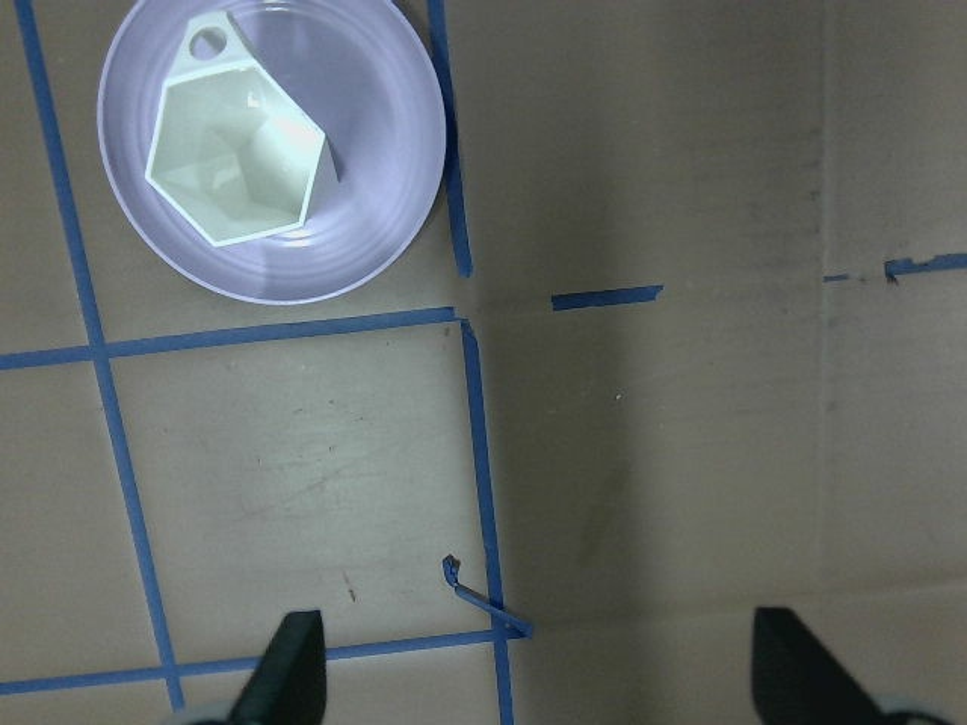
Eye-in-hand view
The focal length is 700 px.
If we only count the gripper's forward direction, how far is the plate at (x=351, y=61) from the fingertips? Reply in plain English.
In the gripper's forward direction, the gap from the tips to the plate at (x=351, y=61) measures 0.279 metres.
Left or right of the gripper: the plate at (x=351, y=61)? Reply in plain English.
In the photo, the plate at (x=351, y=61) is found to the left of the gripper.
